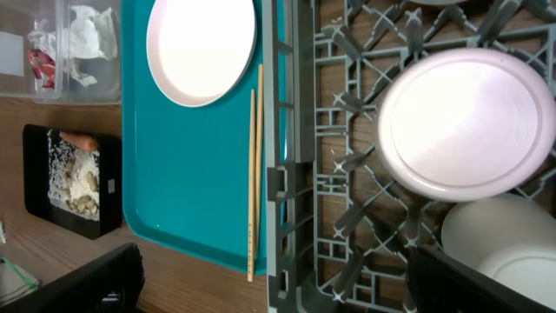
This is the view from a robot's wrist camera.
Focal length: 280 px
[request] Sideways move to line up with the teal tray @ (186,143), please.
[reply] Left 13.3 centimeters
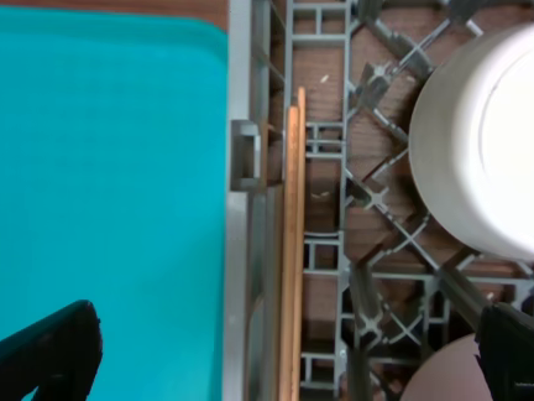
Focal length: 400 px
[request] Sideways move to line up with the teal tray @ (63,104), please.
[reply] Left 15.8 centimeters
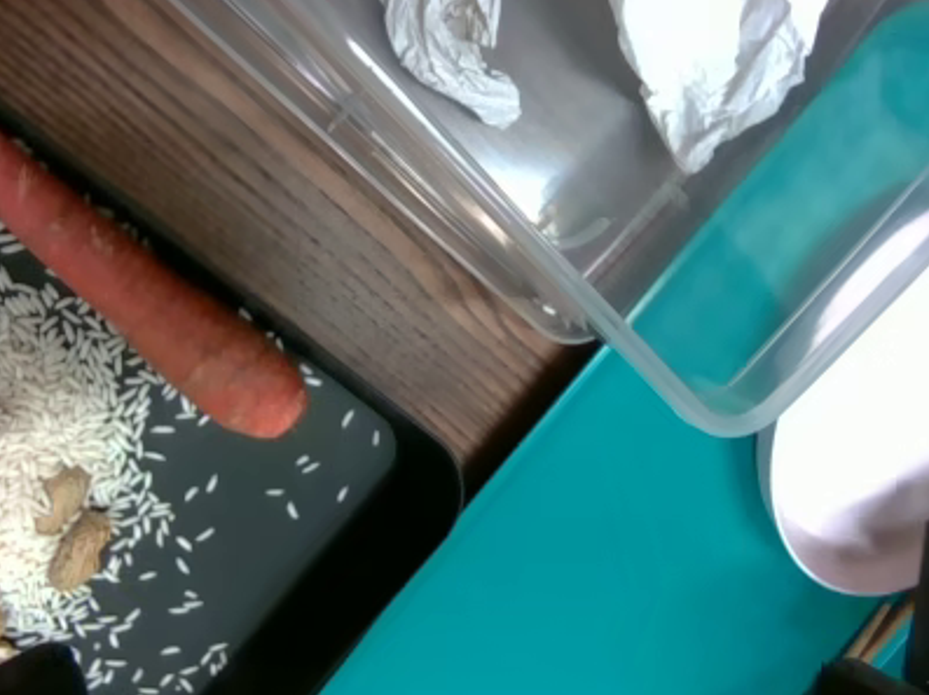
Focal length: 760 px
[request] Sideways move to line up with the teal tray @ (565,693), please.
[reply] Right 5.2 centimeters
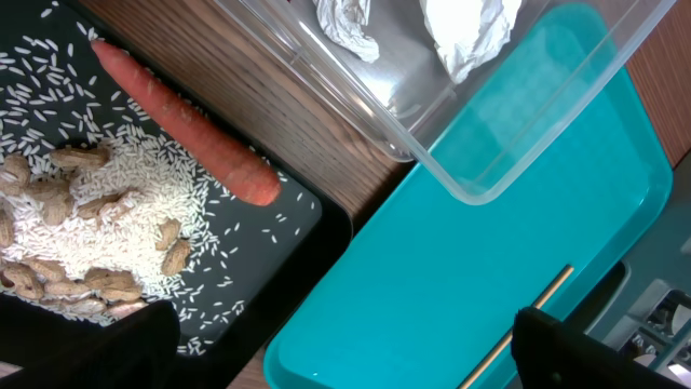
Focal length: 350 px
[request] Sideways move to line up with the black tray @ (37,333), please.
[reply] Left 20.0 centimeters
